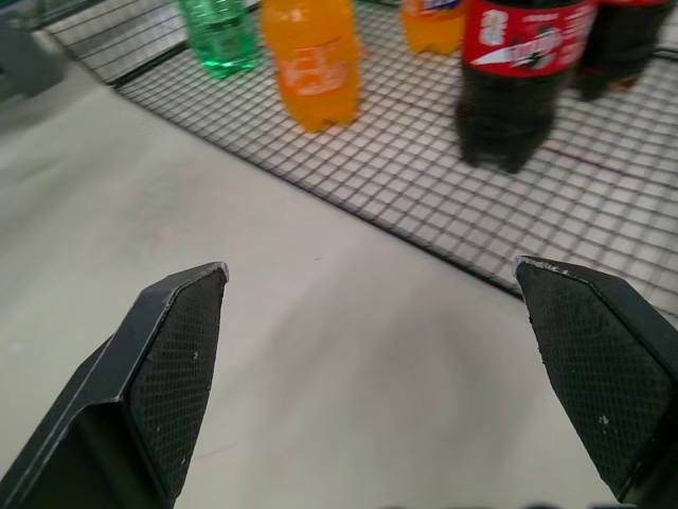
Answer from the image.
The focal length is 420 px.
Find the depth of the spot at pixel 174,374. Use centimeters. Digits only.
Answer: 7.1
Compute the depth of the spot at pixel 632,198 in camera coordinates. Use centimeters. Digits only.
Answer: 23.6
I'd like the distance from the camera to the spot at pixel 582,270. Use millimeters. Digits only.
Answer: 82
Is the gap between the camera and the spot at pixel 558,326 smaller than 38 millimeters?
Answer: No
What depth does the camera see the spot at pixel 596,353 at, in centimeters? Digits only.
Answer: 7.3
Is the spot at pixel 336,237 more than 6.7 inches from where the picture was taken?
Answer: Yes
